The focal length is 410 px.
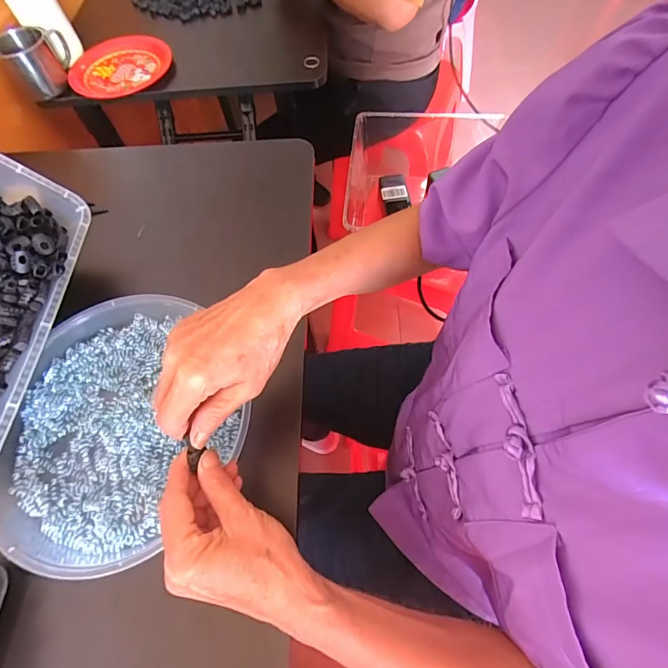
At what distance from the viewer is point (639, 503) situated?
179 millimetres

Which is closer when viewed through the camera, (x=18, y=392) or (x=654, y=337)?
(x=654, y=337)

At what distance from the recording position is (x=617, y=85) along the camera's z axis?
19.1cm

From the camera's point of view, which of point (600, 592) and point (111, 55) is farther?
point (111, 55)

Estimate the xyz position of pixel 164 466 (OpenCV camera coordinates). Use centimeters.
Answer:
(-14.8, 11.4, 36.5)

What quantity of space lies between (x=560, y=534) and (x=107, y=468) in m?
0.350

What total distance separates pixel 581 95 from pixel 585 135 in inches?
0.82

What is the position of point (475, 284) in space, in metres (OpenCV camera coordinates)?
(0.115, -0.042, 0.329)

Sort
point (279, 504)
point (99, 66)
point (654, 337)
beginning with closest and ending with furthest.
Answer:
point (654, 337) < point (279, 504) < point (99, 66)

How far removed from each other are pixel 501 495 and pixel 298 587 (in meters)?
0.135

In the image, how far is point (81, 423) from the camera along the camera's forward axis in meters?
0.389

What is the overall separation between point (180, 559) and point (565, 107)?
13.09 inches

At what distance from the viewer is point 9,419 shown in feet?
1.119

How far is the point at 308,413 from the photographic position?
651mm

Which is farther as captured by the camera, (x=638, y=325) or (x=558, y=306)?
(x=558, y=306)

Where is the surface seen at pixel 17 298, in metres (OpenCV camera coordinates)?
(-0.300, -0.036, 0.379)

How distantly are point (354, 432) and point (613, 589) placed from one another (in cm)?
46.6

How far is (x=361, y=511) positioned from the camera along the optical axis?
1.704 ft

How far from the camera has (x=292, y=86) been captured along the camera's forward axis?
62.4 cm

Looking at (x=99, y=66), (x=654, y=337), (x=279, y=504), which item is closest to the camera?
(x=654, y=337)

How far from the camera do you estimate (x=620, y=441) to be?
0.177 meters

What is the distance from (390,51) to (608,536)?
88.8cm

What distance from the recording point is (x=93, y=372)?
0.408 meters
